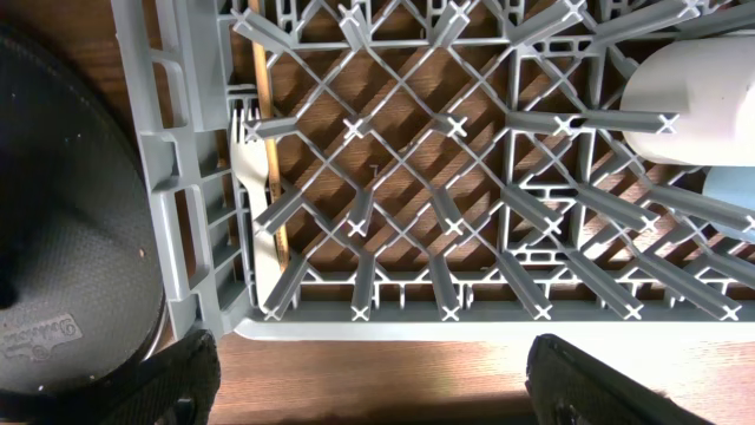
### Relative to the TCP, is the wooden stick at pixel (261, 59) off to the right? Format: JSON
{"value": false}

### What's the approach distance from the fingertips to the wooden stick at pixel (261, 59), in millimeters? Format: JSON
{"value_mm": 204}

